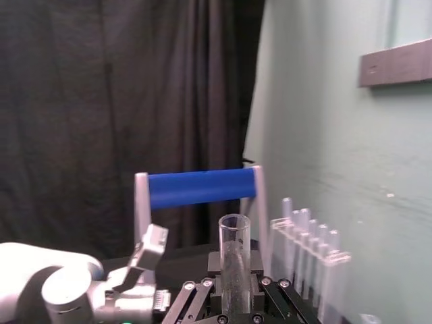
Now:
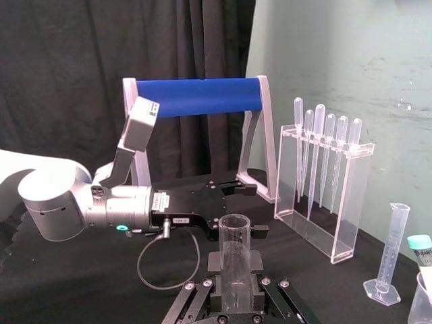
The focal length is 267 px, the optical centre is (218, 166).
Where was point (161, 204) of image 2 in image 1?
[163, 302]
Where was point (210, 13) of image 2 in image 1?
[215, 99]
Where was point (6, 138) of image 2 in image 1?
[19, 192]
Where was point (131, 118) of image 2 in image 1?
[145, 247]
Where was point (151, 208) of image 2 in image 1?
[153, 307]
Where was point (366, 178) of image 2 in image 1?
[344, 280]
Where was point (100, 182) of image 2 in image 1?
[113, 288]
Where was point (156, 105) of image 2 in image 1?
[165, 232]
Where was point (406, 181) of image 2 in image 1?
[391, 263]
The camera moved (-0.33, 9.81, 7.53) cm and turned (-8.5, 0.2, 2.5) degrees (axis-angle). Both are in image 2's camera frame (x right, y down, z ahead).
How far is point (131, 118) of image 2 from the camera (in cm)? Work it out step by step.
Same point in image 1: (145, 247)
Lens distortion: small
With the camera's turn undone = (145, 247) rotated by (8.5, -0.2, -2.5) degrees = (149, 208)
Shift in y = 208 - 118 = 90 px
Pixels from centre = 208 - 166 = 42 px
Depth = (focal length * move down - pixels from centre * move ahead) / shift = (267 * 9.81 - 42 * 7.53) / 90 = (2619.27 - 316.26) / 90 = 2303.01 / 90 = 25.6 cm
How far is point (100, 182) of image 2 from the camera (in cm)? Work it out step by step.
Same point in image 1: (113, 288)
Lens distortion: small
With the camera's turn undone = (113, 288) rotated by (8.5, -0.2, -2.5) degrees = (122, 247)
Shift in y = 247 - 182 = 65 px
Pixels from centre = 247 - 166 = 81 px
Depth = (focal length * move down - pixels from centre * move ahead) / shift = (267 * 9.81 - 81 * 7.53) / 65 = (2619.27 - 609.93) / 65 = 2009.34 / 65 = 30.9 cm
